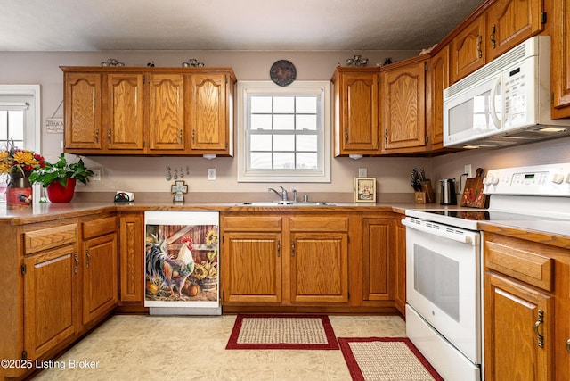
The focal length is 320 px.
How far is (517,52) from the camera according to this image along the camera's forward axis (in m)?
1.61

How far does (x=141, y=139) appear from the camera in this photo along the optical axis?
2928mm

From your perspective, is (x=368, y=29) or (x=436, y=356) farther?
(x=368, y=29)

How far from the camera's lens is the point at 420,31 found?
290 centimetres

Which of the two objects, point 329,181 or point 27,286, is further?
point 329,181

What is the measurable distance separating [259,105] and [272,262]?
5.38 feet

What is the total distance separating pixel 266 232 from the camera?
8.62 feet

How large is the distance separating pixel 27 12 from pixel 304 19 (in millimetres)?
2234

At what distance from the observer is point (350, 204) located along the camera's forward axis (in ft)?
9.57

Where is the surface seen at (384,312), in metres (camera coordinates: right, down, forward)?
(0.82, 1.01, 2.70)

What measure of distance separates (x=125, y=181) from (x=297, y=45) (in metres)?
2.19

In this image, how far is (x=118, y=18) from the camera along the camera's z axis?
2678 mm

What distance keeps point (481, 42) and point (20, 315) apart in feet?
9.78

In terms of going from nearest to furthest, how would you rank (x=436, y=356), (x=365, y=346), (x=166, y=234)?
(x=436, y=356) < (x=365, y=346) < (x=166, y=234)

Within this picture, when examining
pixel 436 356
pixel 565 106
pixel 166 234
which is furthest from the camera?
pixel 166 234

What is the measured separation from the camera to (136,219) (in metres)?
2.66

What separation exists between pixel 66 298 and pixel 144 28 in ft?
7.37

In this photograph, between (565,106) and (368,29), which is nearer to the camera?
(565,106)

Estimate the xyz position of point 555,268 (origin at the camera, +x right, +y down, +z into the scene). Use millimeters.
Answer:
(898, 257, 1079)

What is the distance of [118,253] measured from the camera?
2.64 m

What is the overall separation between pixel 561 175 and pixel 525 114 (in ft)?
1.36

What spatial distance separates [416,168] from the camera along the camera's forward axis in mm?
3271

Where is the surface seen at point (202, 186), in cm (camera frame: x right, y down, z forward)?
(-83, -4, 327)
